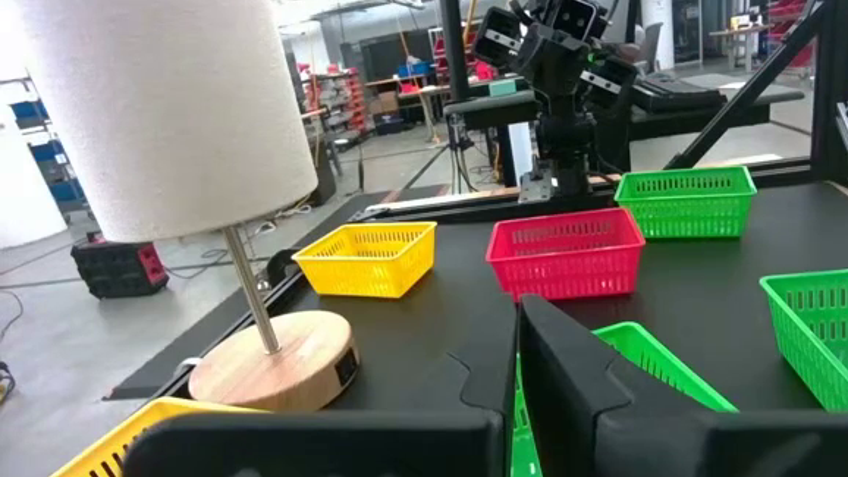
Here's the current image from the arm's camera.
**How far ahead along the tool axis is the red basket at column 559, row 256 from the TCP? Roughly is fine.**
Roughly 35 cm ahead of the tips.

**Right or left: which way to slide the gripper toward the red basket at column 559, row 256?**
Right, that's it.

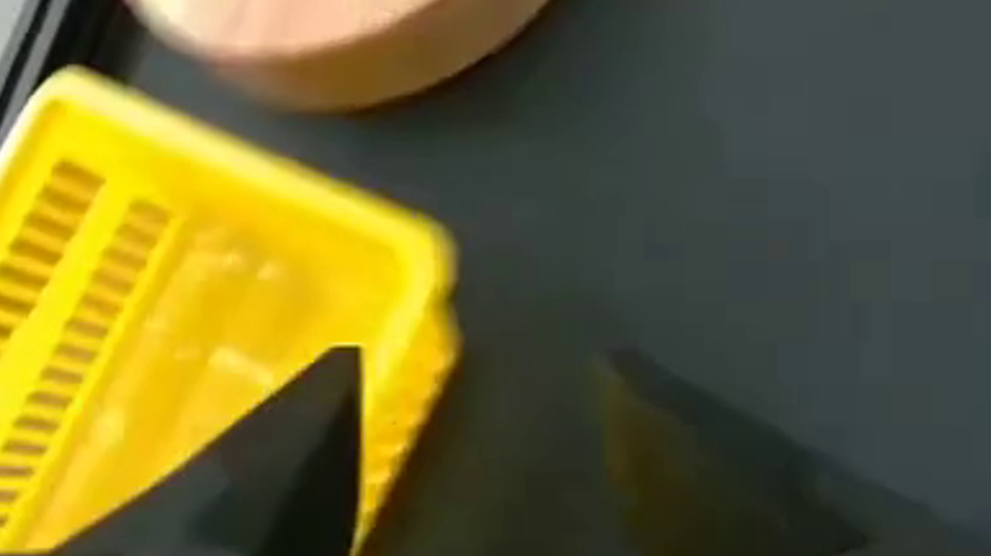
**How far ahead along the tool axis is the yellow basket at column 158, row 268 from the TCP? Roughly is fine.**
Roughly 12 cm ahead of the tips.

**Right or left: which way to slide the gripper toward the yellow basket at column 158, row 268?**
Left, that's it.

